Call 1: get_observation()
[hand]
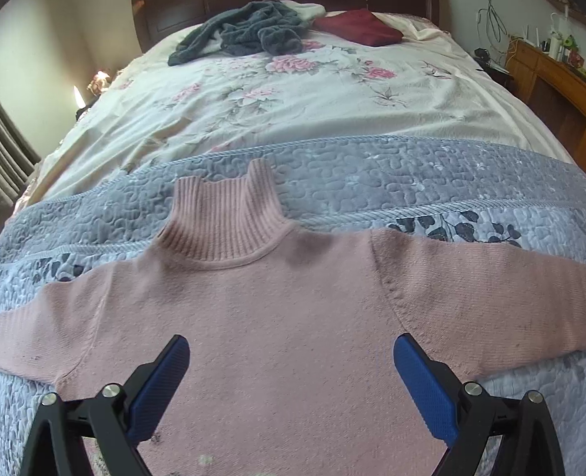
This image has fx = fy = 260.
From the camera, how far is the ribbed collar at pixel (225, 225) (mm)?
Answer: 318 mm
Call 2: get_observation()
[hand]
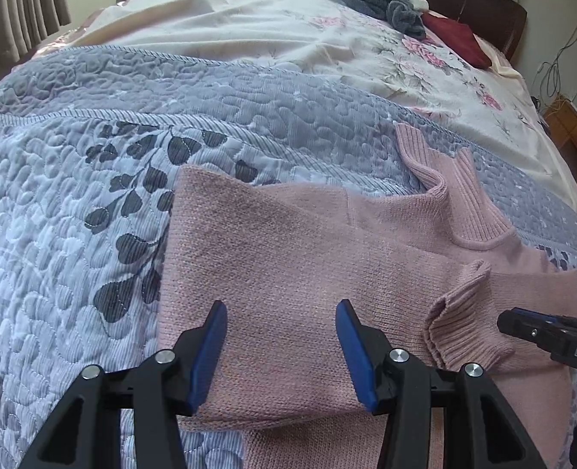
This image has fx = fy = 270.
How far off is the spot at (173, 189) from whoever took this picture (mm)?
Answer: 174 mm
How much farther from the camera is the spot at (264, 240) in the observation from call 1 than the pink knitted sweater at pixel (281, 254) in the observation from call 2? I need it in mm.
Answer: 134 mm
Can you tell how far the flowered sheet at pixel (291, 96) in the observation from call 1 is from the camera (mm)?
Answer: 510 mm
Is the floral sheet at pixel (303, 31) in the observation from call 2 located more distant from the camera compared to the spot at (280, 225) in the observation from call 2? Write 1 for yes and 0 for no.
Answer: 1
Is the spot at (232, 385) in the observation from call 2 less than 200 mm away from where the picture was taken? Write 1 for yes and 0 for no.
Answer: 1
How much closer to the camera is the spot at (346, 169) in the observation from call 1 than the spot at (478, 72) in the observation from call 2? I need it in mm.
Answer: 264 mm
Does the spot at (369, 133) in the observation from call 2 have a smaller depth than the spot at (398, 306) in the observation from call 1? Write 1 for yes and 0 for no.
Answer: 0
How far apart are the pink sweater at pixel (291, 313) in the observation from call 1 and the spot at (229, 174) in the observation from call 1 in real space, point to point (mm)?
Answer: 249 mm
